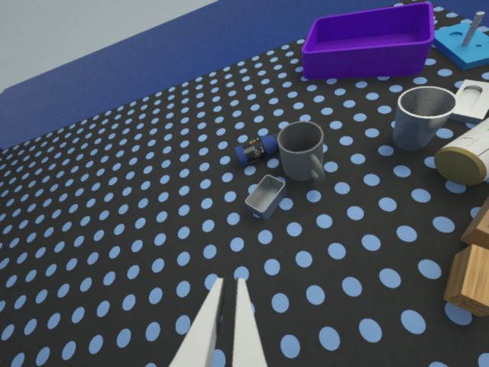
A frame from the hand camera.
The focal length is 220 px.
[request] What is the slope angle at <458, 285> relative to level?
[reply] 90 degrees
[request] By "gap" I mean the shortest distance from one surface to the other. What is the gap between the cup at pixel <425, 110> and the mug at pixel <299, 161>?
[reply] 12.0 cm
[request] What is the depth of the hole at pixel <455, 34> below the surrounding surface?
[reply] 0.5 cm
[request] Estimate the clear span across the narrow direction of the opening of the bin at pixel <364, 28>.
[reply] 17.0 cm
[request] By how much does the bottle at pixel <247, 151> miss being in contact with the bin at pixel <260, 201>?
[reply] 5.9 cm
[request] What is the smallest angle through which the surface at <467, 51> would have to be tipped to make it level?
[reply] 0 degrees
